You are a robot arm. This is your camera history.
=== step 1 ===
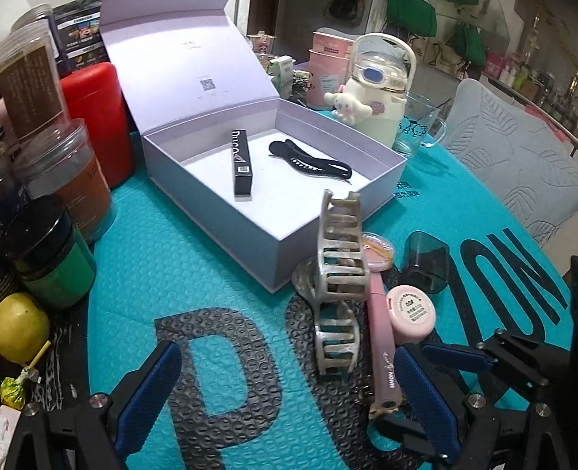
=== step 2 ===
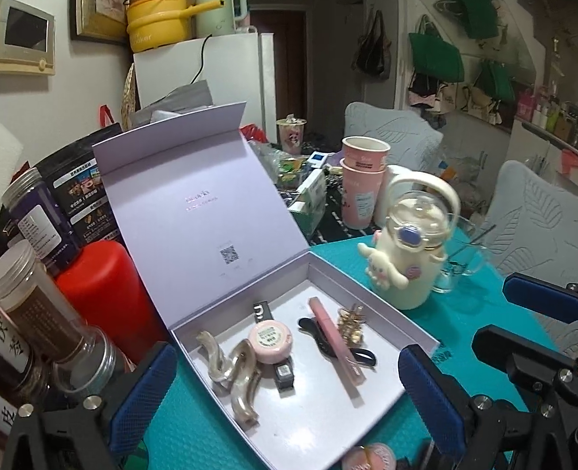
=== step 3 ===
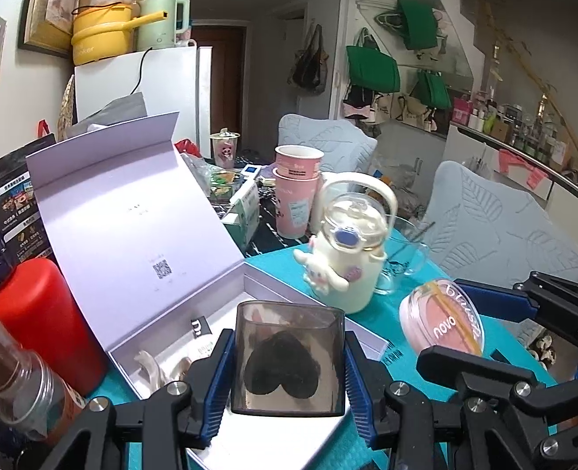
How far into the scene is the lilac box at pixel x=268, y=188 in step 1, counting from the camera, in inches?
12.0
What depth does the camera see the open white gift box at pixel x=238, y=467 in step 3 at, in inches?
7.3
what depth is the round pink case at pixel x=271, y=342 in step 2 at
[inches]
10.8
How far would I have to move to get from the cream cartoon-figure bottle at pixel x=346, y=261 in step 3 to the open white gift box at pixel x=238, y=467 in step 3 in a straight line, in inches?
10.1
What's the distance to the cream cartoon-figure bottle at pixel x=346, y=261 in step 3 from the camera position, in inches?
12.4
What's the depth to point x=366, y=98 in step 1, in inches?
13.0
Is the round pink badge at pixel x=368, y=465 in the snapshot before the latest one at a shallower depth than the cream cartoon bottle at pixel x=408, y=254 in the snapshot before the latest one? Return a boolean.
True
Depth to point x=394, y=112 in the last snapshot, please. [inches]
83.6
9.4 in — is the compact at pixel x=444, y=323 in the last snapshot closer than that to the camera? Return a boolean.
True
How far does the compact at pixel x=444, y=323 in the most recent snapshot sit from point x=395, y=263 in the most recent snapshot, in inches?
11.3
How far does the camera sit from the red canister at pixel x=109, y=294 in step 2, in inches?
9.0
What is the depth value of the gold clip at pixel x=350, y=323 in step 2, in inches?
12.3
